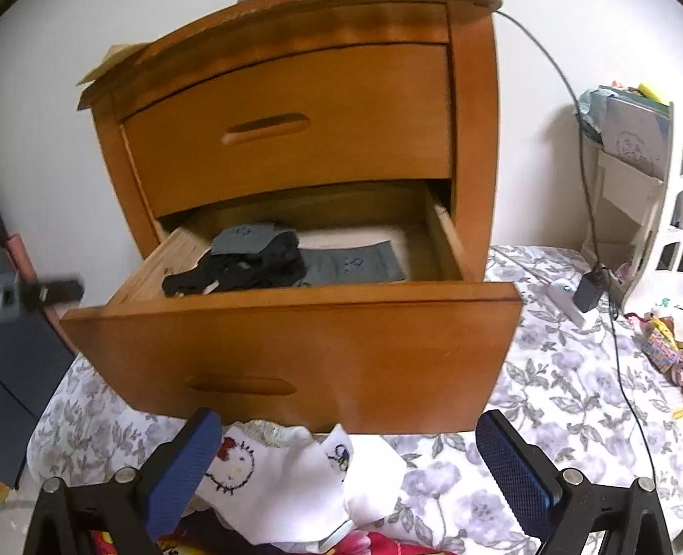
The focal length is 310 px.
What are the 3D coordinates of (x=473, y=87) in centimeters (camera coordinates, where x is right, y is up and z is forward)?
(12.4, 18.9, 23.6)

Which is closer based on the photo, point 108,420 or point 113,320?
point 113,320

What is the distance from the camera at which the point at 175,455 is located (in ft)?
0.24

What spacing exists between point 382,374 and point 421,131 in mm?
237

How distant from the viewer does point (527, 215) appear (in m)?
0.66

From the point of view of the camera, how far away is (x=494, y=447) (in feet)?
0.28

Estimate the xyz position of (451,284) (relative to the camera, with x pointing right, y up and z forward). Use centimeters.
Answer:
(5.9, -0.3, 15.6)

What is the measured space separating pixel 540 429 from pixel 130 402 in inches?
20.38

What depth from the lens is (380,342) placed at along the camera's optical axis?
17.0 cm

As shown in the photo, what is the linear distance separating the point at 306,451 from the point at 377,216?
0.35 m

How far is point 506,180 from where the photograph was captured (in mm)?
625

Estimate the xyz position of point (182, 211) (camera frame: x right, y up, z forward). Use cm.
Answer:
(-24.2, 10.8, 41.8)

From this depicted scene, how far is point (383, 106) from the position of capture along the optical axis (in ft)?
0.88

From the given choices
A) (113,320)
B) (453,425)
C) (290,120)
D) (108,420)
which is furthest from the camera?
(108,420)

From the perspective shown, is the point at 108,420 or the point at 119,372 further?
the point at 108,420

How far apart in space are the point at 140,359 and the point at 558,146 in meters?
0.86

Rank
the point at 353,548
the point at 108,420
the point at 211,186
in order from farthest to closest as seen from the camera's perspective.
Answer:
1. the point at 108,420
2. the point at 211,186
3. the point at 353,548

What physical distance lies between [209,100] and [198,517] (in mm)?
388

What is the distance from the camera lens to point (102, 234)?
2.786 feet

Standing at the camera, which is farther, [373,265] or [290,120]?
[373,265]

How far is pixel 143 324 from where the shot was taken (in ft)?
0.61

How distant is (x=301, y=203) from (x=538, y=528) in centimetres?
45.3

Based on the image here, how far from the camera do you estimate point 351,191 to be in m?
0.43
